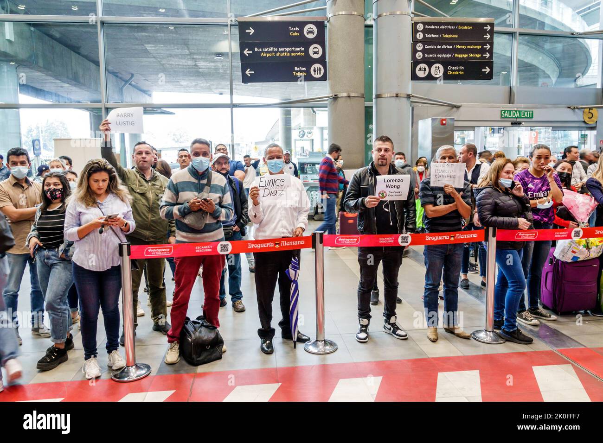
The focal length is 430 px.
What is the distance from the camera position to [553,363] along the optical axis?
3.95 meters

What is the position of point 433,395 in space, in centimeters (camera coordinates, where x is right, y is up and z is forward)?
(104, -138, 340)

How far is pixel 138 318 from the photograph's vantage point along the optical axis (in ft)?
17.3

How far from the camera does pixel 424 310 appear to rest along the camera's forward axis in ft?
17.8

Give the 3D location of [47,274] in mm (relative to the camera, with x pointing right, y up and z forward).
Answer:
(-2512, -520, 4254)

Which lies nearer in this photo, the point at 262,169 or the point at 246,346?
the point at 246,346

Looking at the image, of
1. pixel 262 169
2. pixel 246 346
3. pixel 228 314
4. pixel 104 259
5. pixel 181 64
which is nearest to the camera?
pixel 104 259

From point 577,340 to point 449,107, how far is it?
8.09 m

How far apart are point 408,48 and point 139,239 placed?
716 centimetres

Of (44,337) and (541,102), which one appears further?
(541,102)

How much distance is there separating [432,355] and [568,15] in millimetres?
12477

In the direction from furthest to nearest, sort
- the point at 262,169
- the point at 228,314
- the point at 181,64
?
the point at 181,64 → the point at 262,169 → the point at 228,314

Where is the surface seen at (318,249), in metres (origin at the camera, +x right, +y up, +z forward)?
(0.16, -0.27, 4.20)

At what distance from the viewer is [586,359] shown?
403 centimetres

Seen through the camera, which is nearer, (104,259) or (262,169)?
(104,259)

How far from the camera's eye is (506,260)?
173 inches

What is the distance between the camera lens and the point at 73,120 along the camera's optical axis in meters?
10.8

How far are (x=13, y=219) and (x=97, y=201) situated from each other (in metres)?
1.47

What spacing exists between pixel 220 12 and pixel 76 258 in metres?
9.48

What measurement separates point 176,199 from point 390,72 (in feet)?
21.8

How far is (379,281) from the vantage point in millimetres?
6664

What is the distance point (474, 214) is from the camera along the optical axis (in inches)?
214

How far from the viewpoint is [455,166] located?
425 cm
